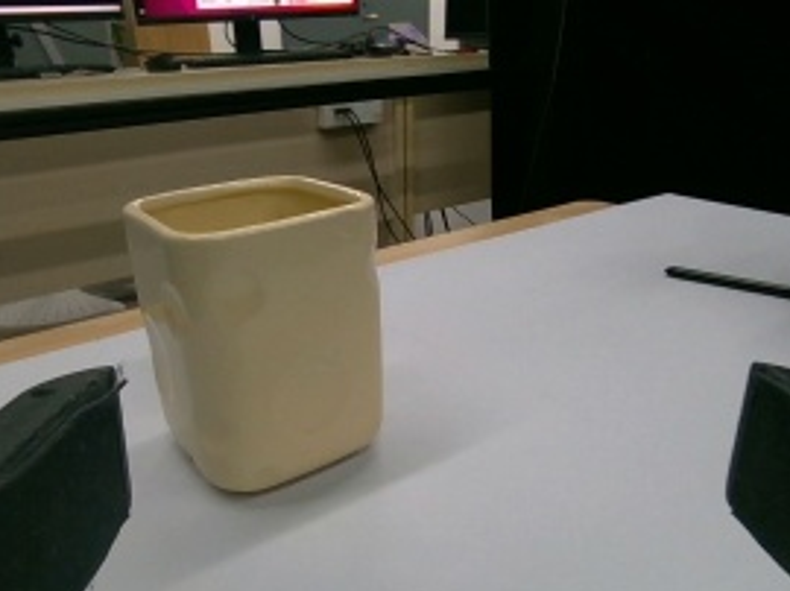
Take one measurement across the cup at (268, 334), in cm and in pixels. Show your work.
Actual size ≈ 13.1 cm
Opposite edges: (243, 182), (292, 477)
Apparent size = √((292 - 243)² + (477 - 182)²) = 299 px
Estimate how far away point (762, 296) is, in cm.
42.1
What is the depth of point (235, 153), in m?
1.489
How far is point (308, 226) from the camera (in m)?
0.219
